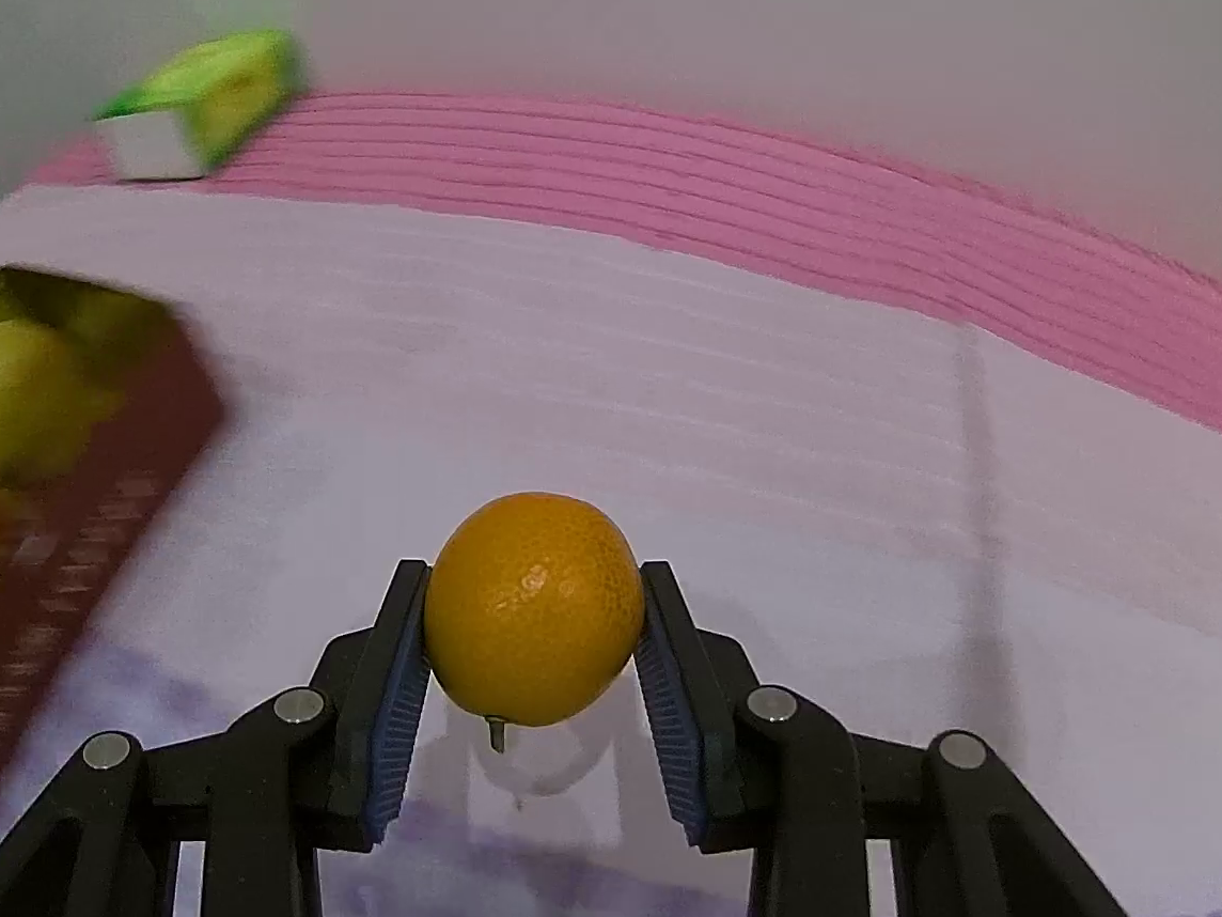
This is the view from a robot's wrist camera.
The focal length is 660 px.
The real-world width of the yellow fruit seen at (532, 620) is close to 1.3 in.
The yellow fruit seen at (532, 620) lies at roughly 3.6 in from the camera.
